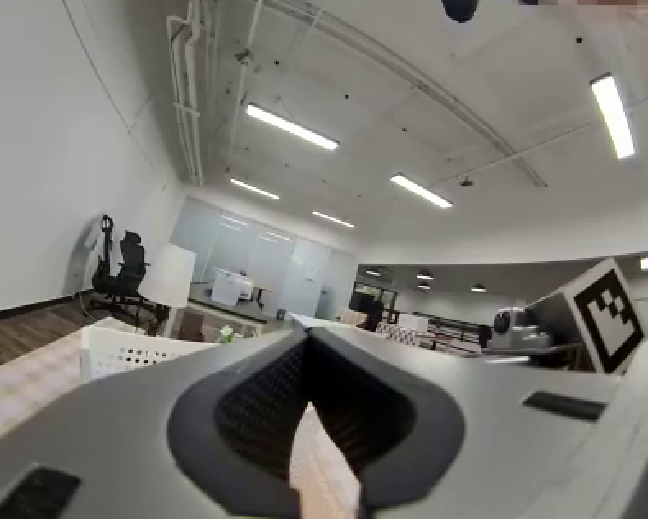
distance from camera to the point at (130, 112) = 1.9 m
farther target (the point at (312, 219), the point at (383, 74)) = the point at (312, 219)
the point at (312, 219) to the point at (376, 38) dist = 4.6 m
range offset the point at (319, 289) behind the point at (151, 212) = 2.2 m
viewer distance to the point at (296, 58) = 2.2 m
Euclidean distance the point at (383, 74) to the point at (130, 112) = 2.9 m
